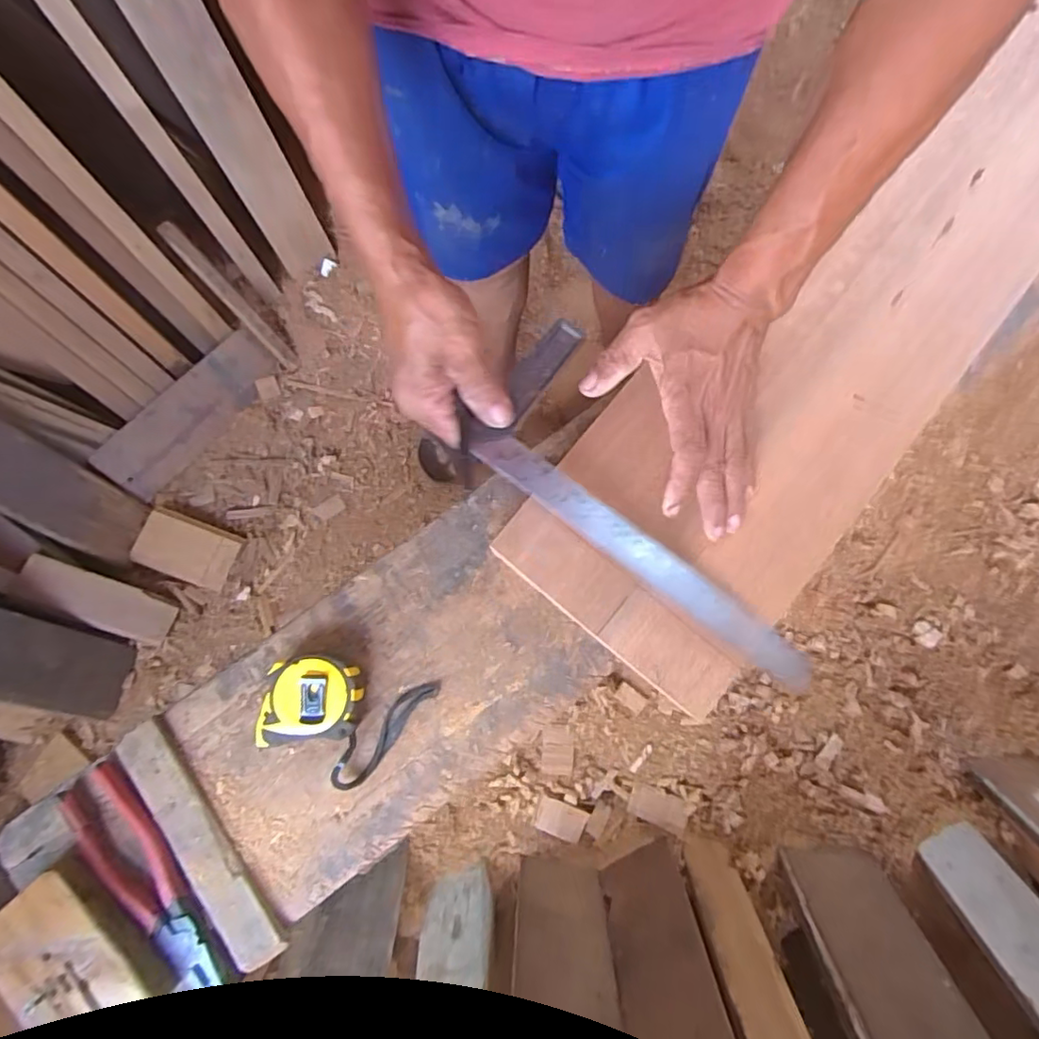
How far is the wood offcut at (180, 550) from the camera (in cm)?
104.7
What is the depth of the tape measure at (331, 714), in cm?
44.3
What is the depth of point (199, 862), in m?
0.430
